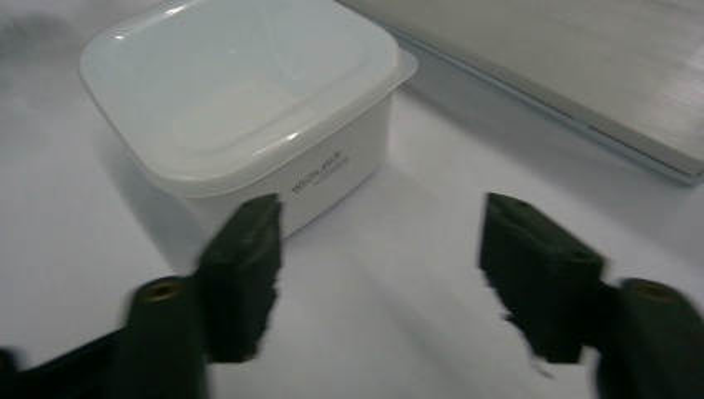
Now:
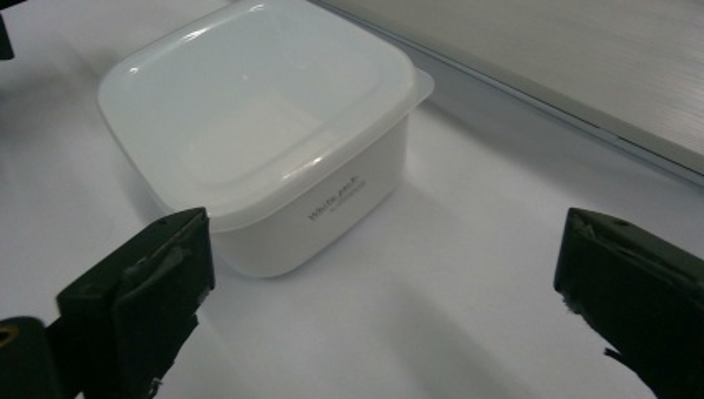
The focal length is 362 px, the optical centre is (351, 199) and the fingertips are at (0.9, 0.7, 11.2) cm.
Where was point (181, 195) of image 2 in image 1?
[166, 160]
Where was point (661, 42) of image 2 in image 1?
[632, 40]
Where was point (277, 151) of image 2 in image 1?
[261, 123]
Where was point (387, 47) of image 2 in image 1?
[372, 26]
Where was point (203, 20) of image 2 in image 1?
out of view
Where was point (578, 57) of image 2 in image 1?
[556, 50]
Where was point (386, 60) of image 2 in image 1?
[370, 39]
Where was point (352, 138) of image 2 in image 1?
[336, 111]
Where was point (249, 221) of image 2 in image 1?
[234, 188]
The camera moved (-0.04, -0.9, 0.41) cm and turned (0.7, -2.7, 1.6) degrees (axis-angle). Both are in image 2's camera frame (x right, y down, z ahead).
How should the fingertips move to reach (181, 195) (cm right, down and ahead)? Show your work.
Match in image 1: (166, 160)
Lens distortion: small
Without the rotation = (166, 160) rotated by (-0.7, 2.7, -1.6) degrees = (186, 170)
Disparity in y = 170 - 195 = -25 px
Pixels from centre = 170 - 199 = -29 px
Depth = (focal length × move down - pixels from centre × move ahead) / disparity = (362 × (-0.9) - (-29) × 0.41) / (-25) = (-325.8 - (-11.89)) / (-25) = -313.91 / (-25) = 12.6 cm
Right of the camera = (x - centre x) × depth / focal length = (181 - 351) × 12.6 / 362 = -5.9 cm
Down from the camera = (y - centre y) × depth / focal length = (195 - 199) × 12.6 / 362 = -0.1 cm
From the fingertips = (right, down, depth) - fingertips = (-5.9, -0.1, 12.6) - (0.9, 0.7, 11.2) = (-6.8, -0.8, 1.4) cm
If I closed now, would that point be between the fingertips? no
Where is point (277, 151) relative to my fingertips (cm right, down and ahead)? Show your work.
Match in image 1: (261, 123)
Lens distortion: small
Without the rotation = (261, 123) rotated by (-0.7, 2.7, -1.6) degrees = (277, 131)
Disparity in y = 131 - 151 = -20 px
Pixels from centre = 131 - 199 = -68 px
Depth = (focal length × move down - pixels from centre × move ahead) / disparity = (362 × (-0.9) - (-68) × 0.41) / (-20) = (-325.8 - (-27.88)) / (-20) = -297.92 / (-20) = 14.9 cm
Right of the camera = (x - centre x) × depth / focal length = (277 - 351) × 14.9 / 362 = -3.0 cm
Down from the camera = (y - centre y) × depth / focal length = (151 - 199) × 14.9 / 362 = -2.0 cm
From the fingertips = (right, down, depth) - fingertips = (-3.0, -2.0, 14.9) - (0.9, 0.7, 11.2) = (-3.9, -2.7, 3.7) cm
If I closed now, would that point be between the fingertips? no
